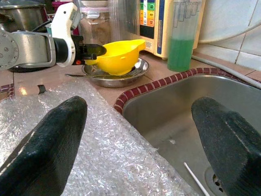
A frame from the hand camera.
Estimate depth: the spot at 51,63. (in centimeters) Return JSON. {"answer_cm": 28.6}
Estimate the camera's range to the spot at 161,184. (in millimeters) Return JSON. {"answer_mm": 146}
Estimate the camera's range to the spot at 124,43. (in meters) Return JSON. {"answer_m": 0.408}
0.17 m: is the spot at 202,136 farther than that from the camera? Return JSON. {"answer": false}
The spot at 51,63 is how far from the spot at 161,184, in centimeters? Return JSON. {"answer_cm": 25.5}
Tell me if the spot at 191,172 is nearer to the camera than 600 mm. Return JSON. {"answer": true}
